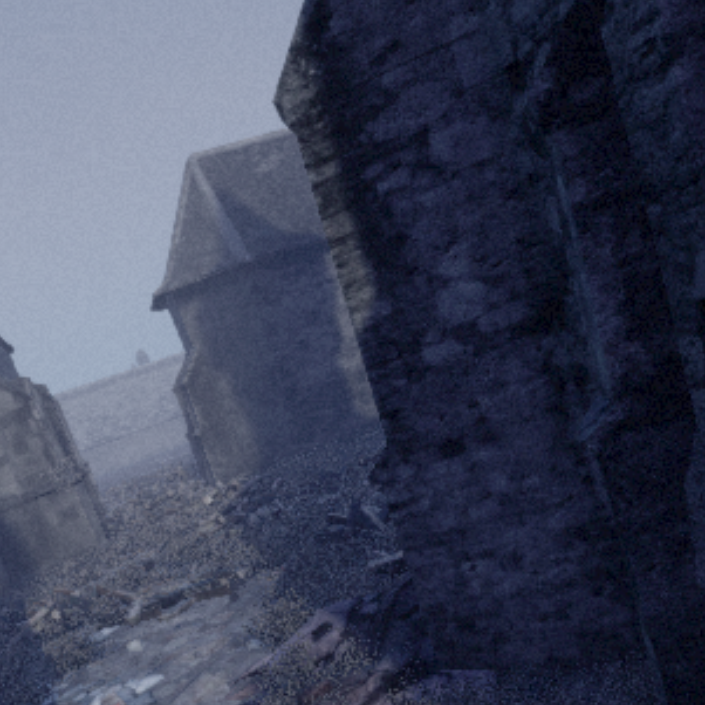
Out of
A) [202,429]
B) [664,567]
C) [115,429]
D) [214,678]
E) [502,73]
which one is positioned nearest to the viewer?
[664,567]

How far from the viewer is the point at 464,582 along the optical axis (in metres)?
5.66

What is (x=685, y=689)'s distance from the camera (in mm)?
4285

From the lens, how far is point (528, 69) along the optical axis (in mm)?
4828

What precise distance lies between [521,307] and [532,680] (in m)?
2.78

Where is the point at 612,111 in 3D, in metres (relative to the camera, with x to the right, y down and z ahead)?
(1.36, -1.21, 4.22)

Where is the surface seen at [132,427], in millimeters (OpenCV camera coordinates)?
(-21809, 7875, 73898)

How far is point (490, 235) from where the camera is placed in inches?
210

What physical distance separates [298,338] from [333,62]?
21081 millimetres

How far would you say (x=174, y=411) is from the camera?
248 feet

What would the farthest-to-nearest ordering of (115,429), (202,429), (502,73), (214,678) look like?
1. (115,429)
2. (202,429)
3. (214,678)
4. (502,73)

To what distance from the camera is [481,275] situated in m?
5.39

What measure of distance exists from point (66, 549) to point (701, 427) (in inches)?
769

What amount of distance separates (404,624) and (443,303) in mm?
3162

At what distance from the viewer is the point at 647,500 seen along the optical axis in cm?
428

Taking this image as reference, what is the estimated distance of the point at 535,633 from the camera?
18.1 feet

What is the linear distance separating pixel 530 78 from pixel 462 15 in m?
0.71

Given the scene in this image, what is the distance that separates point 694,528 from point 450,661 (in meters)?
2.43

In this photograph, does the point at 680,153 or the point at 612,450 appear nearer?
the point at 680,153

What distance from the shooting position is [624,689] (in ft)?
16.1

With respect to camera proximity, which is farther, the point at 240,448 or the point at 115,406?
the point at 115,406

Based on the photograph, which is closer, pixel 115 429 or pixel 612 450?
pixel 612 450

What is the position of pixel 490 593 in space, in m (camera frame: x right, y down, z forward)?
(1.08, 1.90, 5.60)
